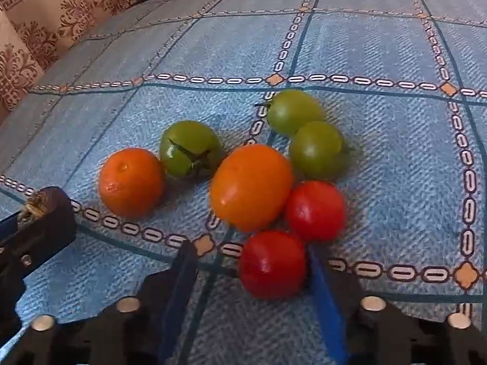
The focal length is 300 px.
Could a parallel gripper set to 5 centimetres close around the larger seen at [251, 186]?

yep

